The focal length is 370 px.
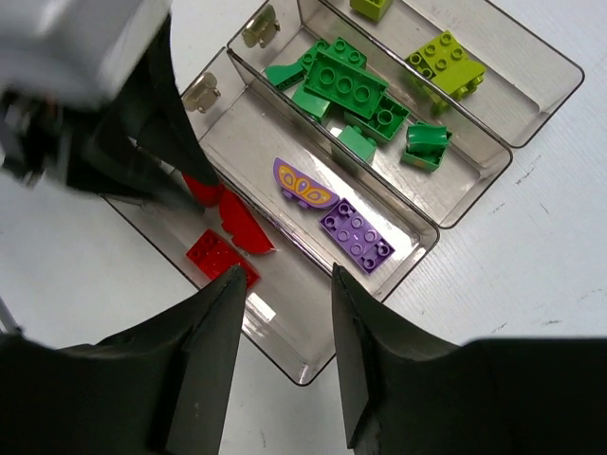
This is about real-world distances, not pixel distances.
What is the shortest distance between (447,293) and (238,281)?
242mm

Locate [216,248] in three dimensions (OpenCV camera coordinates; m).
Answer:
(-0.077, 0.014, 0.330)

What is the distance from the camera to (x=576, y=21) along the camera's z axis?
32.8cm

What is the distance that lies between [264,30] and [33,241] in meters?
0.30

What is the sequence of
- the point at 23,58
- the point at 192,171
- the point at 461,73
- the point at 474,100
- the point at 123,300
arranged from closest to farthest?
the point at 23,58
the point at 192,171
the point at 461,73
the point at 474,100
the point at 123,300

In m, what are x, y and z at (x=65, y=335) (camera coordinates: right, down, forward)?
(-0.232, 0.100, 0.359)

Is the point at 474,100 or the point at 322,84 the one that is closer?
the point at 322,84

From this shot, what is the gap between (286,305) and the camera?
337 millimetres

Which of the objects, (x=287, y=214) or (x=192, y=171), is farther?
(x=287, y=214)

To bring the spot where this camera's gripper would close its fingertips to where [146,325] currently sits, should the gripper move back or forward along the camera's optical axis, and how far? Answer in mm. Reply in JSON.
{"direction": "back", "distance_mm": 62}

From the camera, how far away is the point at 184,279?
35.0 centimetres

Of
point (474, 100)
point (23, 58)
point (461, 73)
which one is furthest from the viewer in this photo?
point (474, 100)

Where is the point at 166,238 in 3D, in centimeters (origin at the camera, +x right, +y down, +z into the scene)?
(-13.0, 0.5, 35.2)

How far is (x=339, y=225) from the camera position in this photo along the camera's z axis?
1.051 ft

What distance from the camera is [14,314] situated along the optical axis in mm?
367

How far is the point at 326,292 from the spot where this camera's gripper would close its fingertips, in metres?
0.19

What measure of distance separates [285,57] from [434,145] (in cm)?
16.9

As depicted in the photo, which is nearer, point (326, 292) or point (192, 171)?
point (192, 171)

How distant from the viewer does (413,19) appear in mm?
345

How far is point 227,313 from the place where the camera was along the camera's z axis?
0.373ft

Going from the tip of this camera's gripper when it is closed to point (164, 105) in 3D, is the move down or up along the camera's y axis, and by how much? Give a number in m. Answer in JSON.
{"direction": "up", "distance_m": 0.080}

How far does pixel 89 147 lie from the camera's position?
0.16 m

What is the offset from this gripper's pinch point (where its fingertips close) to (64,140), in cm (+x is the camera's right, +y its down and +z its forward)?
(-9.9, -5.7, 1.3)

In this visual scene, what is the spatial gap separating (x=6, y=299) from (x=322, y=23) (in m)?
0.41

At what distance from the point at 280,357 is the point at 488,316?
0.595ft

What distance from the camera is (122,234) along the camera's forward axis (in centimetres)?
36.1

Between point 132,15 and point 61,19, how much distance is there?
2.0 cm
